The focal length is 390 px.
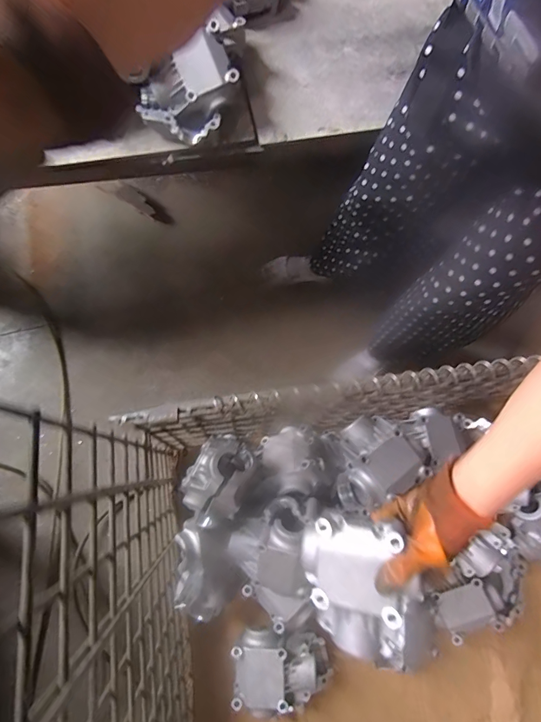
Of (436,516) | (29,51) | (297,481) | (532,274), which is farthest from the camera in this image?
(297,481)

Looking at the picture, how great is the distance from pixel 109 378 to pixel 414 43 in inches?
40.80

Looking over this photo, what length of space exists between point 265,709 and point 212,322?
84.8 cm

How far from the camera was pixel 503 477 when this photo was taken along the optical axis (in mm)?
362

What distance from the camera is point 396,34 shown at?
82.3 centimetres

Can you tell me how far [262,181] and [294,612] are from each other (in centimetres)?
101.8

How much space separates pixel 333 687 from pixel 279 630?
19.7cm

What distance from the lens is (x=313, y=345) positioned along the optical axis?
109.1 centimetres

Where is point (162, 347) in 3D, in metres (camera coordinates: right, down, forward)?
(-0.299, -0.037, 1.079)

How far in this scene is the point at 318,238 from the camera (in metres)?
1.093

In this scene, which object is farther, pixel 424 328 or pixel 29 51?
pixel 424 328

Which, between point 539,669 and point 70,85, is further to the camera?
point 539,669

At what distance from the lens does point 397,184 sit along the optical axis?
2.107 ft

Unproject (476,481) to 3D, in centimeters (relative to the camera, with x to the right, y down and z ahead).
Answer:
(20.1, 11.8, 38.2)

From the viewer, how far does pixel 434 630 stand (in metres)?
0.751

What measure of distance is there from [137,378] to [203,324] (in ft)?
0.765

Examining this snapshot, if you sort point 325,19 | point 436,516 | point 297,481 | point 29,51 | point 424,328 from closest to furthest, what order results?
point 29,51
point 436,516
point 297,481
point 424,328
point 325,19

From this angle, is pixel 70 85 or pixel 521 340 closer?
pixel 70 85

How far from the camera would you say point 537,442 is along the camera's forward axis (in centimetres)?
33.6

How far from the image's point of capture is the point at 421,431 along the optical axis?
74.0cm

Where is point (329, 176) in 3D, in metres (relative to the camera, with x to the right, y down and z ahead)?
(0.158, -0.493, 1.044)

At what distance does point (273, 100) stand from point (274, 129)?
0.066 metres

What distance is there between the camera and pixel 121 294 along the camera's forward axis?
108.8 cm
